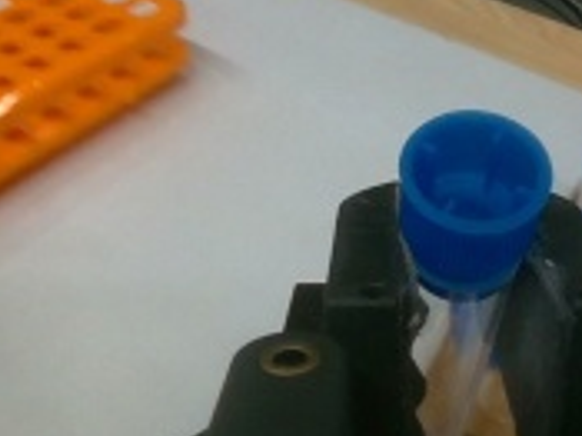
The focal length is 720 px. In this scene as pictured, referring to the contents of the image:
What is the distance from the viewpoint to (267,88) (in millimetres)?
420

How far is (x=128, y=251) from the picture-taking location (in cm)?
33.8

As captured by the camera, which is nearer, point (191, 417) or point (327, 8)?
point (191, 417)

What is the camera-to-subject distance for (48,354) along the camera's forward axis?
0.301m

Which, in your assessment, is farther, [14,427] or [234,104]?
[234,104]

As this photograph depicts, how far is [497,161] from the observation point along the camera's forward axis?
0.222 feet

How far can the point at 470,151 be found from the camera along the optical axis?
0.224 ft

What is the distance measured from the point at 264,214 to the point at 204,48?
153mm

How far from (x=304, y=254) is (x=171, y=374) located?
79 mm

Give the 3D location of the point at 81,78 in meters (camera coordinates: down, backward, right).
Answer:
(-0.068, -0.366, -0.101)

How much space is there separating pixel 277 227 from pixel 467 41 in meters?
0.225

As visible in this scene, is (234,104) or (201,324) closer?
(201,324)

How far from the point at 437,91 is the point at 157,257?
18.6cm

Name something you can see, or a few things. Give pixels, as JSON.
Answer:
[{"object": "clear blue-capped tube", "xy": [473, 247]}]

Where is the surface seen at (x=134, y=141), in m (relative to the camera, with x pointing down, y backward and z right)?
(-0.040, -0.393, -0.081)

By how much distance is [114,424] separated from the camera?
10.88 inches

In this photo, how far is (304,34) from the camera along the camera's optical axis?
1.504 ft

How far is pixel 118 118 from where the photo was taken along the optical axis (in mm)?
407
